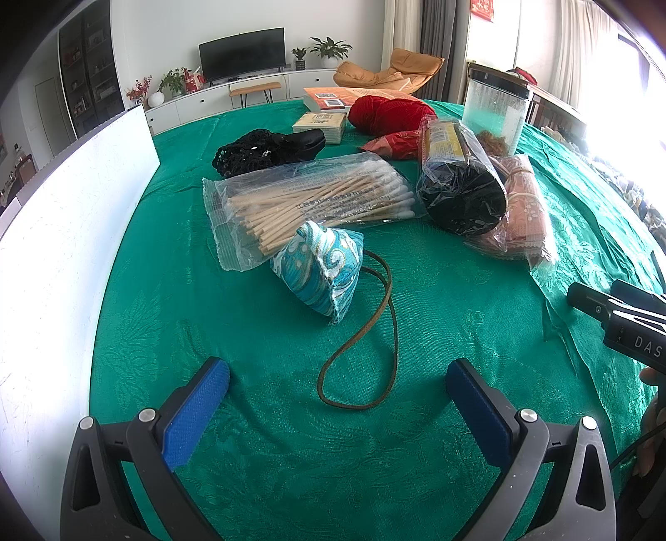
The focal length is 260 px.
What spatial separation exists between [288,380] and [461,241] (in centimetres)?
14.1

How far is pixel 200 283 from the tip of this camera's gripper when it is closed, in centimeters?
9.0

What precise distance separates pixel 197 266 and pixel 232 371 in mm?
77

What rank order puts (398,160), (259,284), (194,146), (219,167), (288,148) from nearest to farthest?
(259,284), (288,148), (219,167), (398,160), (194,146)

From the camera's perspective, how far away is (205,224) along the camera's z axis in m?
0.172

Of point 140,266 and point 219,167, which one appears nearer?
point 140,266

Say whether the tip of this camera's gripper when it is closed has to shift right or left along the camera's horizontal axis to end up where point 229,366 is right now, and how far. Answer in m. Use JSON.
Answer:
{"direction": "left", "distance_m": 0.050}

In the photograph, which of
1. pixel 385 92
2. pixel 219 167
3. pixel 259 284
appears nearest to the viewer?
pixel 259 284

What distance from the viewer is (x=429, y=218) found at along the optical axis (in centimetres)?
17.5

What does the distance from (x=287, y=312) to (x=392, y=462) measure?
0.086 meters

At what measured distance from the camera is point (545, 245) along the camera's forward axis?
0.124 meters

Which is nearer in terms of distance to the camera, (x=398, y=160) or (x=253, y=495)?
(x=253, y=495)

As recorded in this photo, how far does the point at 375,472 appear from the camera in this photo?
0.081m

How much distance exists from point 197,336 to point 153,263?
0.079 metres

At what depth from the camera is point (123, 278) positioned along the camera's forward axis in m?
0.141

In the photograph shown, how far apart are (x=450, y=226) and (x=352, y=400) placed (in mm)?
128

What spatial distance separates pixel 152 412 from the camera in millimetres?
61

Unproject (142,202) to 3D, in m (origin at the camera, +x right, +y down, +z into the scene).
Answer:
(-0.206, -0.089, 0.203)

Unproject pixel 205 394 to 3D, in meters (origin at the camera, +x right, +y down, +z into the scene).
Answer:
(-0.051, 0.042, 0.083)

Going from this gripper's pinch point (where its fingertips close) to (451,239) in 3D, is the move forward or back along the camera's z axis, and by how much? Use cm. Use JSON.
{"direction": "forward", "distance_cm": 3.2}

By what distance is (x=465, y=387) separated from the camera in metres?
0.087

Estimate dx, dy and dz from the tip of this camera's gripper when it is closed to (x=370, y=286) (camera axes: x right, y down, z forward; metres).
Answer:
(0.018, -0.034, 0.006)

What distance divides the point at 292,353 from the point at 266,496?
0.067 metres

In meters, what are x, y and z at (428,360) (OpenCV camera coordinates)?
(0.043, 0.035, 0.112)

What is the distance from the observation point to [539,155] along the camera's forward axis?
1.041ft

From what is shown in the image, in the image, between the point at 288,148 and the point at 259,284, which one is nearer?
the point at 259,284

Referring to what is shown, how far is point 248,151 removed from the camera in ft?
0.575
